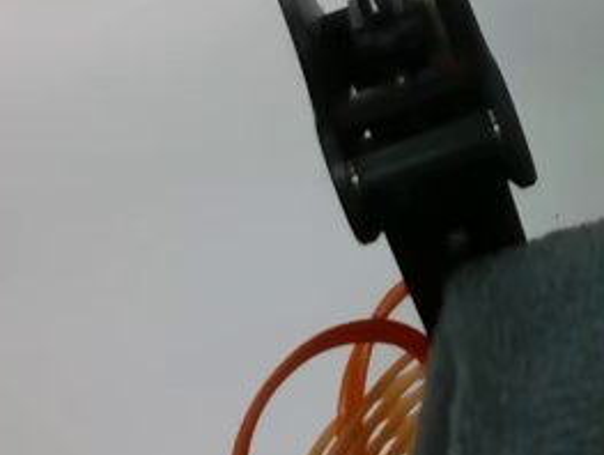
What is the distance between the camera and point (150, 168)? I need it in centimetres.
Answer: 36.9 cm
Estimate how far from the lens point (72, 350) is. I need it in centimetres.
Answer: 36.4 cm
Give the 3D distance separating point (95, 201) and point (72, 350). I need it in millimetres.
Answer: 38 mm
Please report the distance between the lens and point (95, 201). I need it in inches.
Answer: 14.6 in
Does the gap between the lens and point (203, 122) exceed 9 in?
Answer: yep
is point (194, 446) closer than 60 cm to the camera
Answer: yep
